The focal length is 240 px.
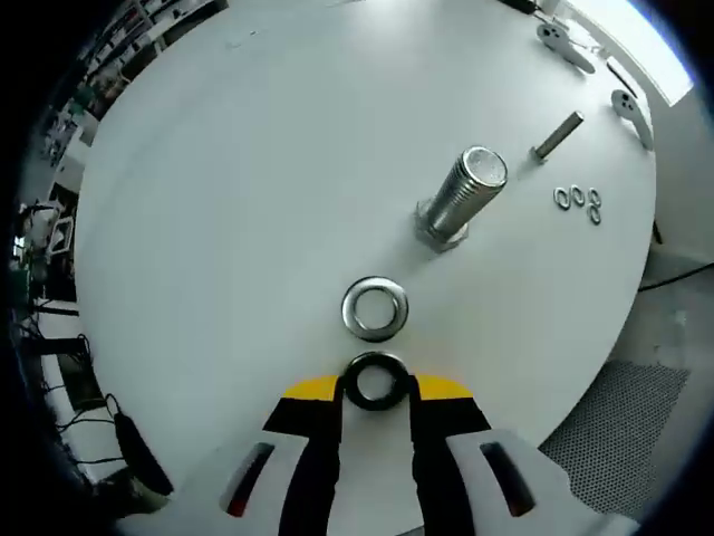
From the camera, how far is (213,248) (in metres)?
0.136

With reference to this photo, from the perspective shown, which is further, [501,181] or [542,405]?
[542,405]

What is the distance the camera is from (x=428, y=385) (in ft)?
0.306

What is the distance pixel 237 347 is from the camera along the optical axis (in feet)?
0.421

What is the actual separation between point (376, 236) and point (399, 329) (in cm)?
5.5

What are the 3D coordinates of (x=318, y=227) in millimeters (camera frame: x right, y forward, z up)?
(-32, 136, 27)

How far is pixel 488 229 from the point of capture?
13.5 cm

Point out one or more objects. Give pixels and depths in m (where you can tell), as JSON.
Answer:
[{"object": "big stud", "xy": [460, 199], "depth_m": 0.081}, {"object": "thin bolt", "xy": [557, 135]}, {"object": "table", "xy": [223, 190], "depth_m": 0.141}]

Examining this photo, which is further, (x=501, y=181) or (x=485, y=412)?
(x=485, y=412)

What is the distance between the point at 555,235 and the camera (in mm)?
134

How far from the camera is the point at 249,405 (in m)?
0.124

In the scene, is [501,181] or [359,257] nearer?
[501,181]

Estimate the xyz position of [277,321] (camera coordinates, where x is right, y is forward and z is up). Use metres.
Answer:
(-0.057, 0.130, -0.028)

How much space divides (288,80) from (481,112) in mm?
174

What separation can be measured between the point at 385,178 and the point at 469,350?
116 millimetres

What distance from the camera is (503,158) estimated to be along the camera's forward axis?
0.141 meters

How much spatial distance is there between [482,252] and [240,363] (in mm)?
168

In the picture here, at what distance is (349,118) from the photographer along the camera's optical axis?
0.479 ft
